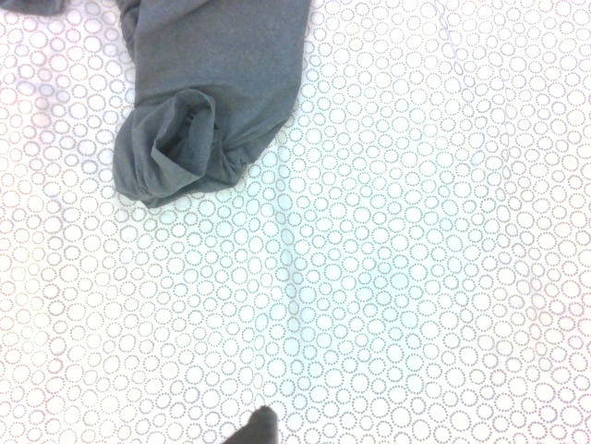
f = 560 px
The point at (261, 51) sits 366 mm from the camera.
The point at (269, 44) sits 367 mm from the camera.
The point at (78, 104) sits 378 mm from the camera.
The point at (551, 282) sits 370 mm from the camera.
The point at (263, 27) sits 367 mm from the camera.
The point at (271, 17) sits 368 mm from the camera.
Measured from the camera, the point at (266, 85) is 364 mm away.
